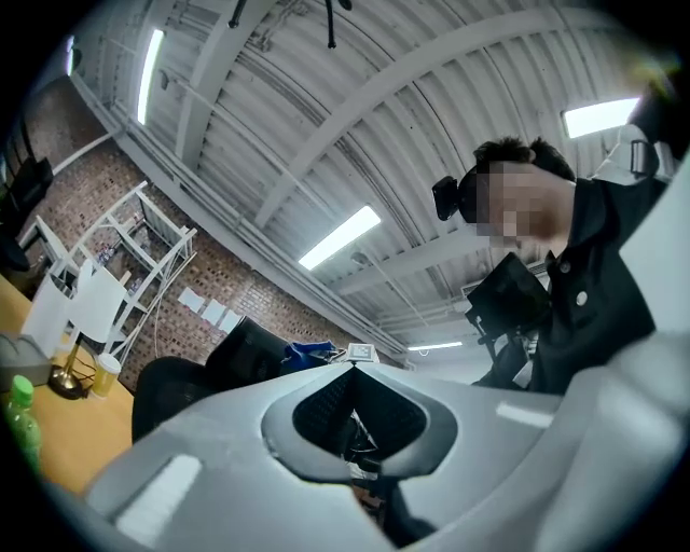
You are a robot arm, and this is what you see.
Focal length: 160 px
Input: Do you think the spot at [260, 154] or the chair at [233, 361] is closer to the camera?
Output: The chair at [233, 361]
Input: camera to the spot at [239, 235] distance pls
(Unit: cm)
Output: About 209.7cm
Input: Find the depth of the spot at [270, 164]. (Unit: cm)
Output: About 163.9cm
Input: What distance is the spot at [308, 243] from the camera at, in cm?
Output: About 246.9cm
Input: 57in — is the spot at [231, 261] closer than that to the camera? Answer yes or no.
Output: No
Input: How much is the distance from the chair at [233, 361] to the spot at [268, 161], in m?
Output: About 2.214m
